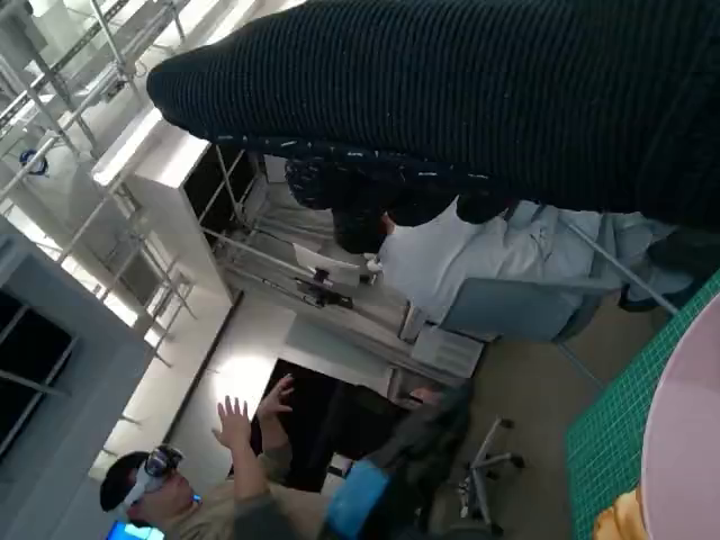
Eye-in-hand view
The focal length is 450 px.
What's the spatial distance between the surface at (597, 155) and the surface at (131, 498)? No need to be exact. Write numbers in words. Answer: fifty-five inches
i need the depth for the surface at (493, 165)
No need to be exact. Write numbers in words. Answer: three inches
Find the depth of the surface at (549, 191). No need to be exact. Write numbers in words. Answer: three inches
